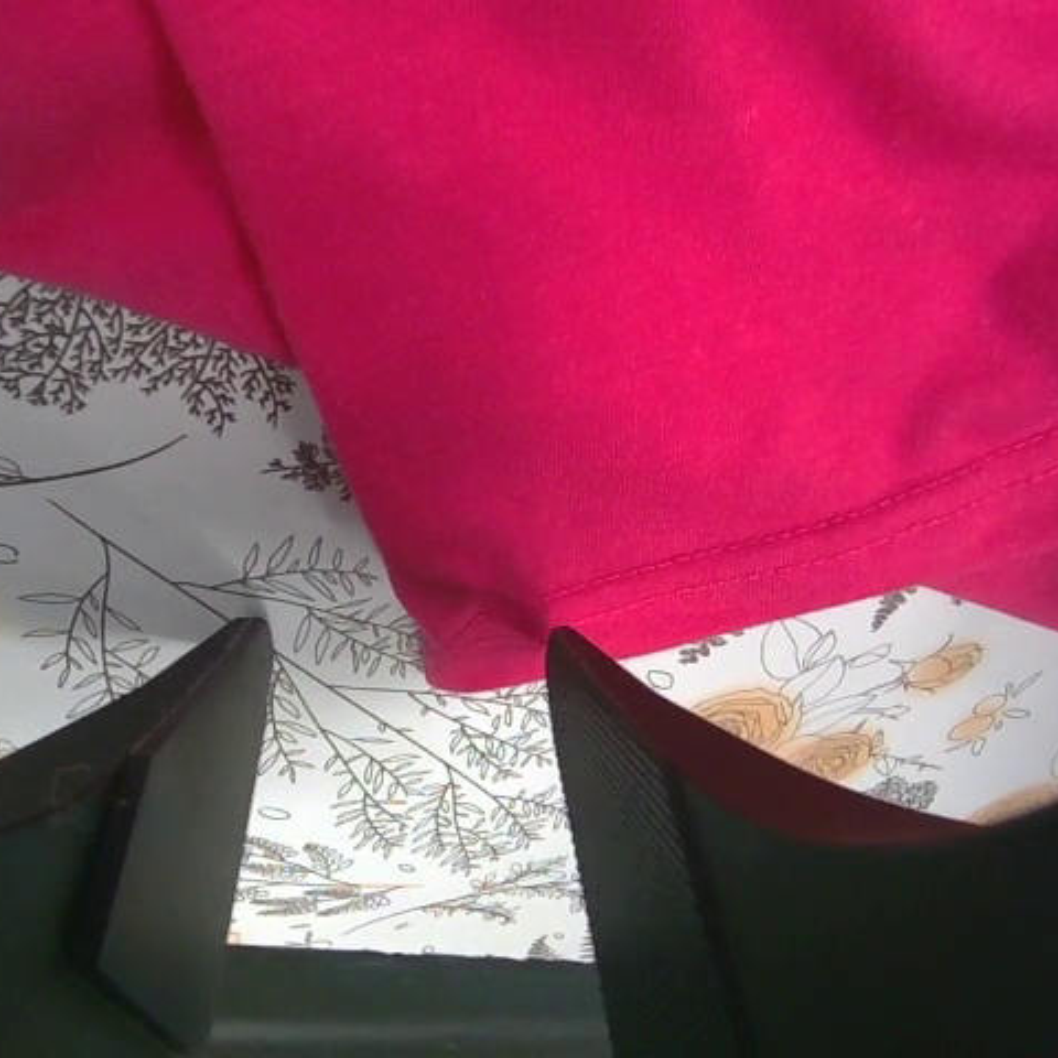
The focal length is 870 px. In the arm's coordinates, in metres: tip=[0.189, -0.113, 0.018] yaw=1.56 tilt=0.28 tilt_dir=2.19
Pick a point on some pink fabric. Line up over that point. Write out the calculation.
Pink fabric: pixel (702, 318)
Spot straight below the gripper: (390, 608)
Offset right in the image ≈ 0.039 m
Offset up in the image ≈ 0.058 m
Image right, in the arm's axes = (cos(yaw), sin(yaw)) = (cos(1.56), sin(1.56)) = (0.011, 1.000)
Image up, in the arm's axes = (-sin(yaw), cos(yaw)) = (-1.000, 0.011)
Move = offset right × image right + offset up × image up = 0.039 × (0.011, 1.000) + 0.058 × (-1.000, 0.011) = (-0.058, 0.040) m
Target = tip + move = (0.189, -0.113) + (-0.058, 0.040) = (0.131, -0.073) m
Distance to move = √((-0.058)² + 0.040²) = 0.070 m
Lined up already (within 0.02 m)? 0.070 ≥ 0.02, so no
